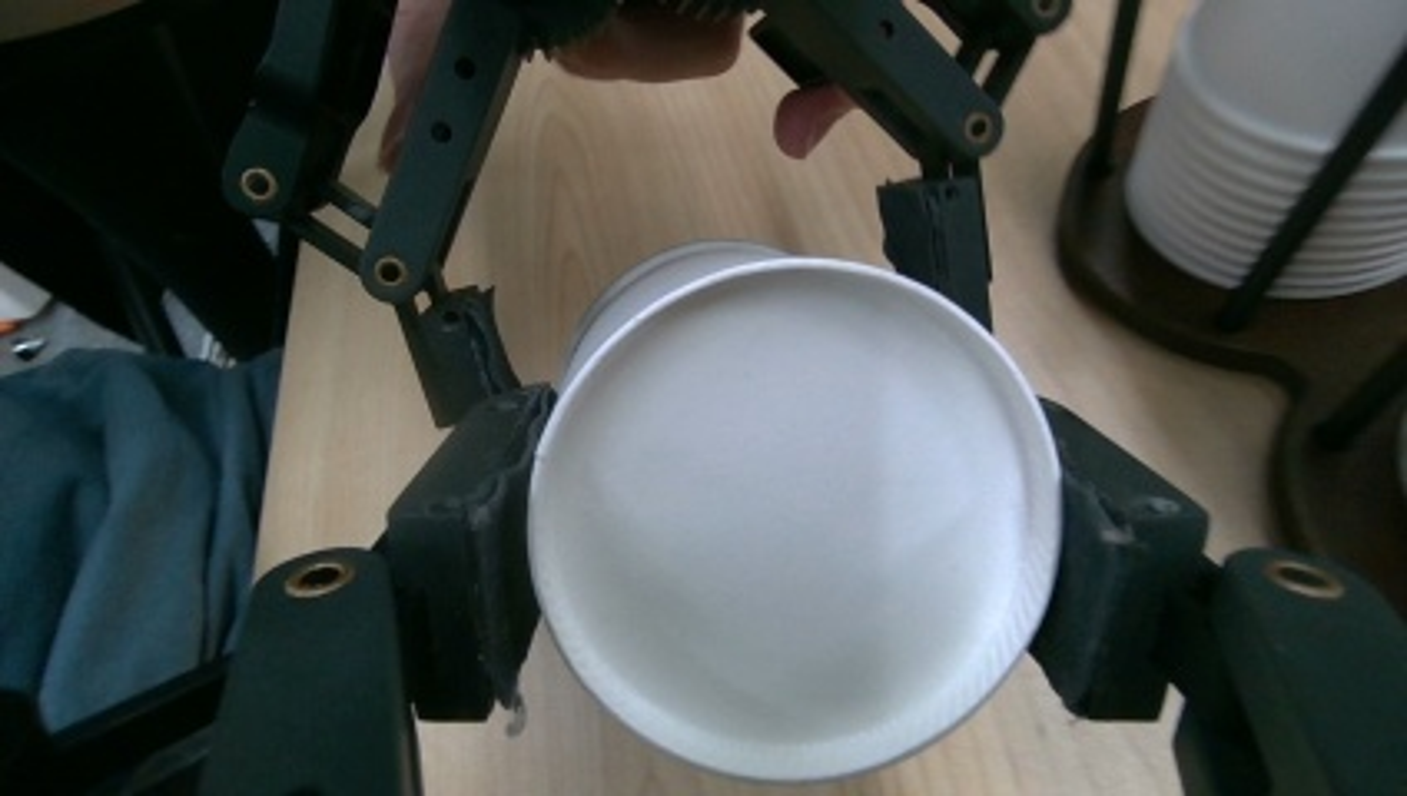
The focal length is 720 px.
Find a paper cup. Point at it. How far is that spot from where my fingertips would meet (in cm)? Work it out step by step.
Where the fingertips would meet: pixel (759, 439), depth ≈ 11.2 cm
Paper cup: pixel (794, 532), depth ≈ 7.8 cm
Ahead = object depth - fingertip depth = 7.8 - 11.2 = -3.4 cm
Right of the fingertips ≈ 0.1 cm
Down from the fingertips ≈ 0.8 cm
Distance = sqrt(ahead^2 + right^2 + down^2) = sqrt((-3.4)^2 + 0.1^2 + 0.8^2) = 3.5 cm
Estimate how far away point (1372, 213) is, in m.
0.163
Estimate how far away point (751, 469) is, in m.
0.078
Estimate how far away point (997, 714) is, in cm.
17.1
